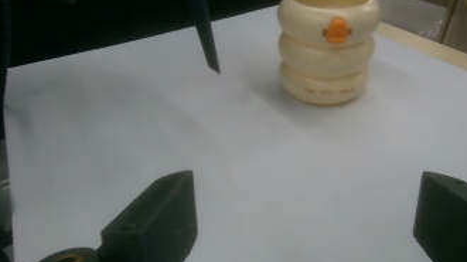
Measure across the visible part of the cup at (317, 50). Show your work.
Actual size ≈ 9.6 cm
Endpoints: (279, 50), (372, 50)
Size in pixels = 372 − 279 = 93 px
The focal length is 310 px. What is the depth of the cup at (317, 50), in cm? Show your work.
Distance from the camera = focal length × actual size ÷ size in pixels = 310 × 9.6 ÷ 93 = 32.0 cm
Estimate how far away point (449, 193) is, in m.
0.09
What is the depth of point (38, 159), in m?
0.29
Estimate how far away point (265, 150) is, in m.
0.29
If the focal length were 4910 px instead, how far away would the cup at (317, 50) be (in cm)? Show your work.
Distance from the camera = focal length × actual size ÷ size in pixels = 4910 × 9.6 ÷ 93 = 506.8 cm
